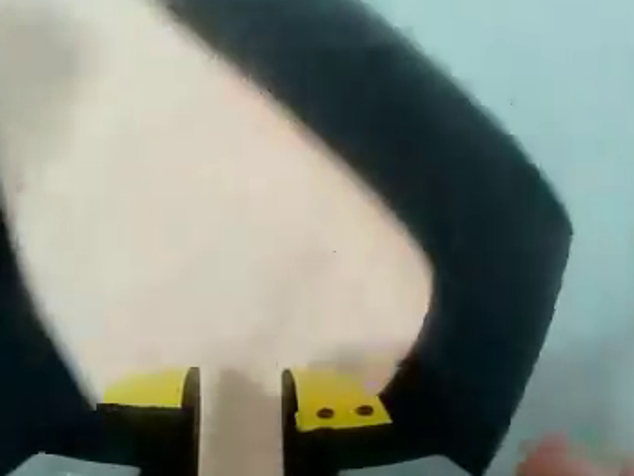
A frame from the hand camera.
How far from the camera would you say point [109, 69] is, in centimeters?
22.3 cm from the camera.
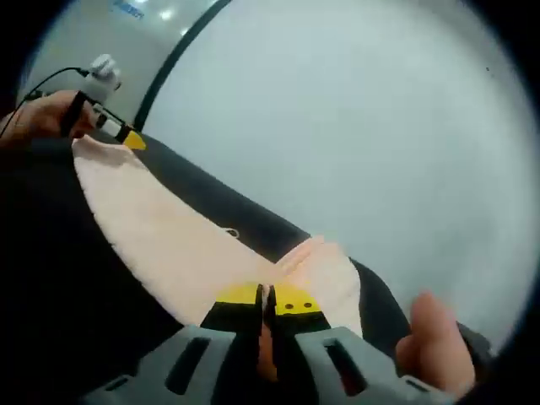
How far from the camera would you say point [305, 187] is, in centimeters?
54.1 cm from the camera.
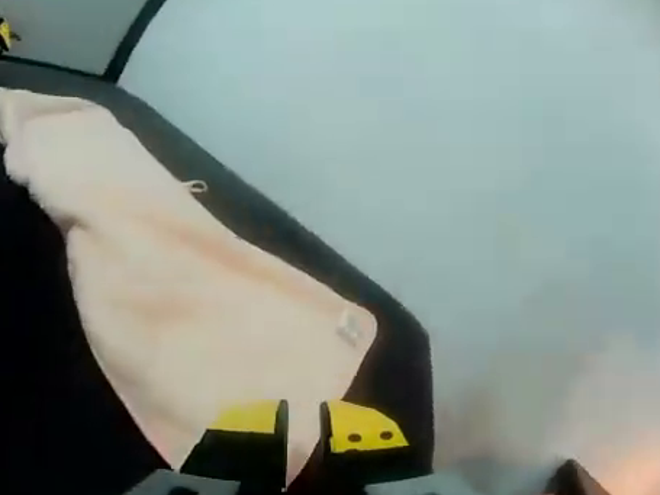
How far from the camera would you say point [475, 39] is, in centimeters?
50.1 cm from the camera.
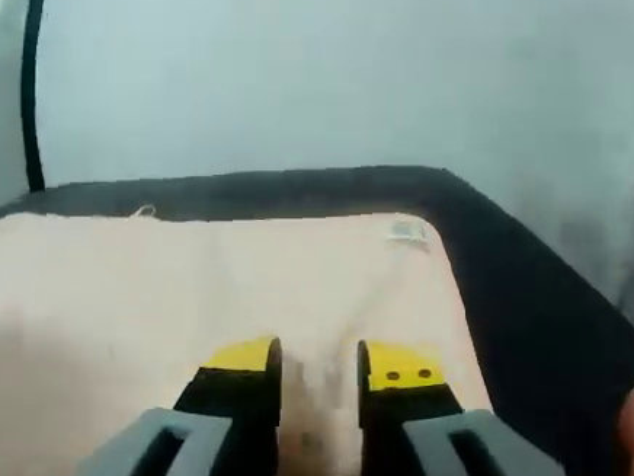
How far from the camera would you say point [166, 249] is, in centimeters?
24.8 cm from the camera.
